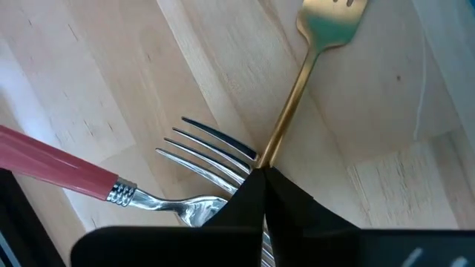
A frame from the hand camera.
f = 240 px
(1) Side of the gold fork at (x=312, y=44) with respect to the end effector: left or right?
Solution: right
(2) Give me the side offset to the red handle at (x=51, y=160), measured from the fingertips.
Solution: left 3.0 inches
(3) By how much should the gripper move forward to bring its tips level with the gold fork at (x=312, y=44)?
Solution: roughly 0.5 inches
